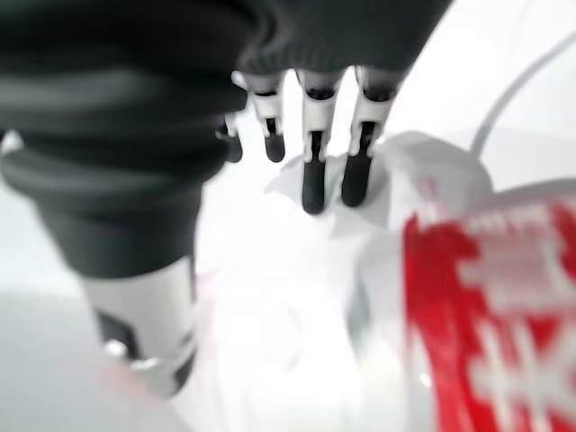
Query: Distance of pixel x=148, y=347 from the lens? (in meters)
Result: Pixel x=148, y=347 sits about 0.105 m away.
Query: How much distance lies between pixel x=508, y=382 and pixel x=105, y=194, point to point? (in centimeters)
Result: It comes to 17.3 cm.
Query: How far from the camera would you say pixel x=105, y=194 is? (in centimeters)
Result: Pixel x=105, y=194 sits about 6.3 cm away.
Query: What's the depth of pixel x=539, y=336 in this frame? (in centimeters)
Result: That's 12.8 cm.
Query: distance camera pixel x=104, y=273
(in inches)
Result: Maybe 3.2 in.
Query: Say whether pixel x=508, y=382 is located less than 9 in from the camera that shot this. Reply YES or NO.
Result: YES
